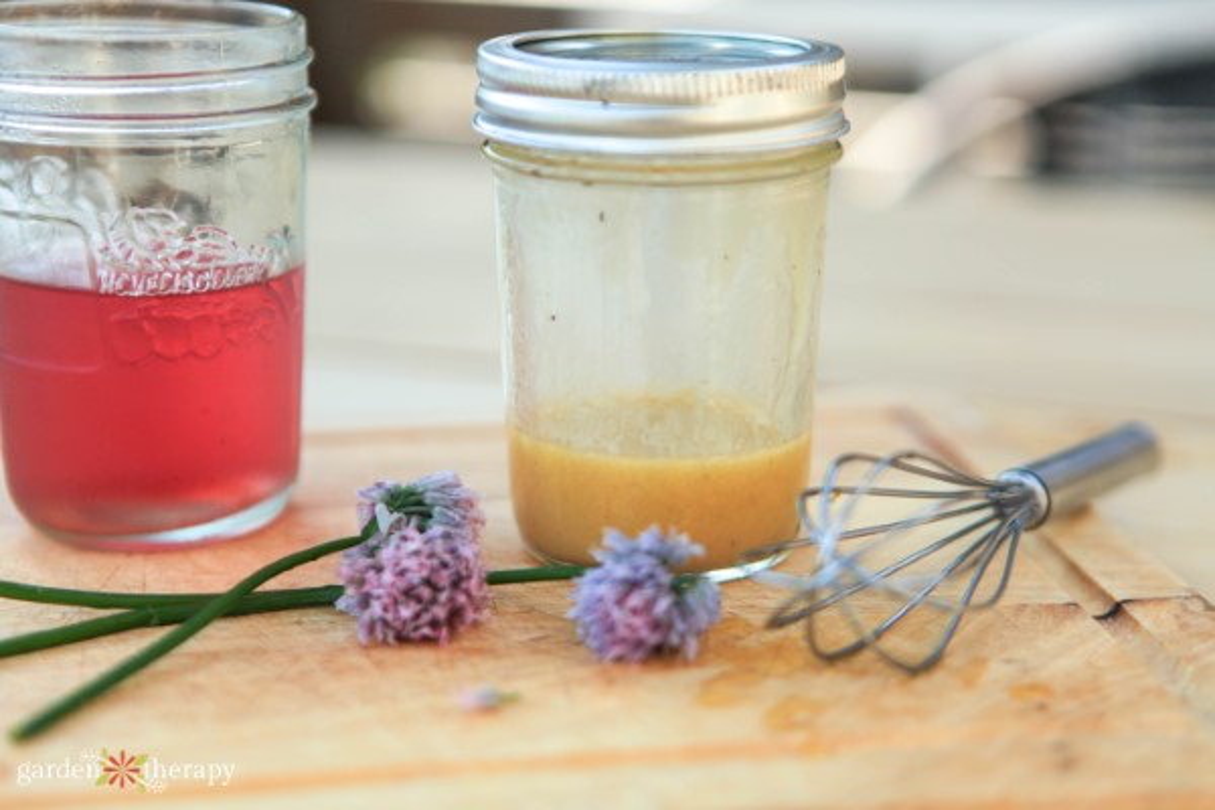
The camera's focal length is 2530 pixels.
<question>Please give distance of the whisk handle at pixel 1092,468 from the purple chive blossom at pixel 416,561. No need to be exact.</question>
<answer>16cm.</answer>
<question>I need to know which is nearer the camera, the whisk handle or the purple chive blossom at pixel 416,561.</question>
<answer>The purple chive blossom.</answer>
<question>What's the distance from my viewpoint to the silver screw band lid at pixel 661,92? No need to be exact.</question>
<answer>46cm.</answer>
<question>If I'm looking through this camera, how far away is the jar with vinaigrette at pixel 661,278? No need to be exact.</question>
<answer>48cm.</answer>
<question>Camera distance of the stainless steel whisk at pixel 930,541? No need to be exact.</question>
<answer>54cm.</answer>
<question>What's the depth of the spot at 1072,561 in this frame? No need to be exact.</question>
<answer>53cm.</answer>
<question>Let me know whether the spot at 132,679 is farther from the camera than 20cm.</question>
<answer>Yes.</answer>
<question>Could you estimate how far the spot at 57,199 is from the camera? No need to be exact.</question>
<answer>50cm.</answer>
